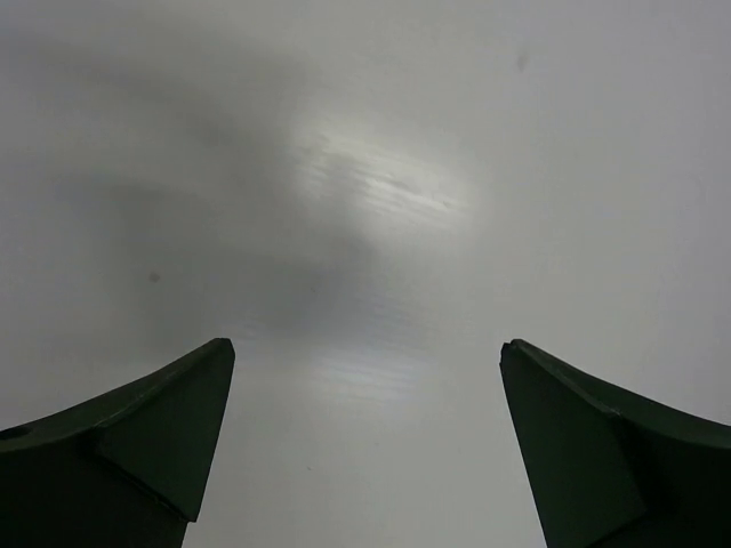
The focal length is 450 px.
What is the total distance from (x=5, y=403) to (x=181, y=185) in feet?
0.434

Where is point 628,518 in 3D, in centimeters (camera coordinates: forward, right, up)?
(7.6, 4.4, -4.1)

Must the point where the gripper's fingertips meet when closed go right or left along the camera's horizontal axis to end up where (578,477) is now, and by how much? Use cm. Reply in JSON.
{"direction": "right", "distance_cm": 4.6}

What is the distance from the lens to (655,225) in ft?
0.854

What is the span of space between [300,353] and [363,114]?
0.399 feet

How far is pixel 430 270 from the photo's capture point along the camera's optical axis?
0.236 m

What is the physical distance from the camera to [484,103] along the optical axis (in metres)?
0.217

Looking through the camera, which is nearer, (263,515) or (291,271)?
(291,271)

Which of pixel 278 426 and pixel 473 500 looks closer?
pixel 278 426

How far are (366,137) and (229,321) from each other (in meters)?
0.110

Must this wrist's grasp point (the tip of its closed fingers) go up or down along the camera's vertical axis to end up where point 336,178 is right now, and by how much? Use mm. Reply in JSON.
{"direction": "up", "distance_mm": 69}

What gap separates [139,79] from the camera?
0.182 metres

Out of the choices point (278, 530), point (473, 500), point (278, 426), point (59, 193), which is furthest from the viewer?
point (473, 500)

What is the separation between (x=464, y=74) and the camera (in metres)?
0.210

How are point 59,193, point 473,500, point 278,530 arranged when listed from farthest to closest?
point 473,500 > point 278,530 > point 59,193

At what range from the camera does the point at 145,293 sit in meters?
0.207

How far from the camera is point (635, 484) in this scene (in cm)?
7.4

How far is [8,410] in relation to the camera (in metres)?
0.208

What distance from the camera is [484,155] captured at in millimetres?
224

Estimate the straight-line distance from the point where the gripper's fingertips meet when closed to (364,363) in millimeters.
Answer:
97

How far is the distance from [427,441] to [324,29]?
8.86 inches

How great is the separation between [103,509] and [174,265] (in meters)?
0.145

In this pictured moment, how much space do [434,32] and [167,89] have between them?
11.9 cm

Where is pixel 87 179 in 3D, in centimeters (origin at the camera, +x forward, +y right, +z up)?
(18.8, -12.1, 4.2)

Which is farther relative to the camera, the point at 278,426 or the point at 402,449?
the point at 402,449

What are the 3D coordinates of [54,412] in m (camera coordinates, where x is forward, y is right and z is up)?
(0.213, -0.153, -0.064)

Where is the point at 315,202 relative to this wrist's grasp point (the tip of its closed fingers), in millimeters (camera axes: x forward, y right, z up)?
(64, -25, 58)
